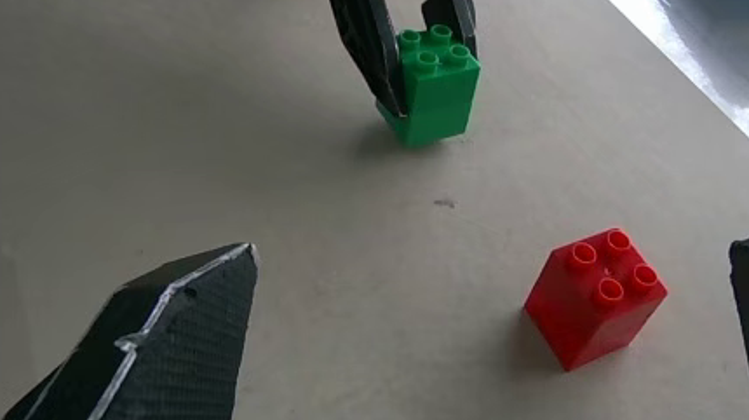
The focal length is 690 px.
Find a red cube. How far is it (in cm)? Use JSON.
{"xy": [596, 291], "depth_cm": 22.2}
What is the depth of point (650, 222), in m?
0.301
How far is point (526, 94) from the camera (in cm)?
34.3
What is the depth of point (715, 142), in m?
0.350
